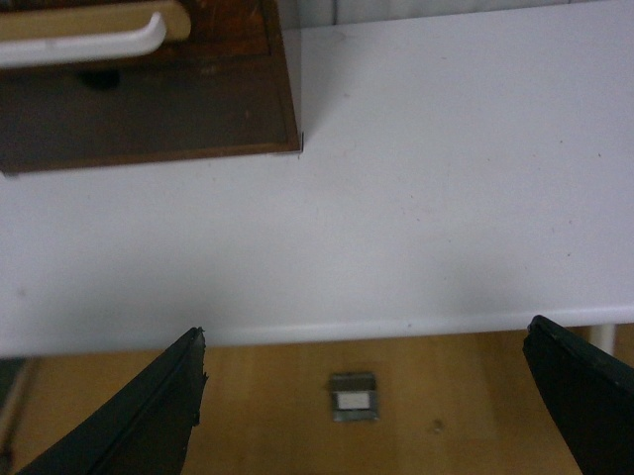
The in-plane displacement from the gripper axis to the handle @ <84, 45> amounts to 0.18m left and 0.05m up.
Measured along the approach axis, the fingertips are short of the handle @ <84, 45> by 0.25m.
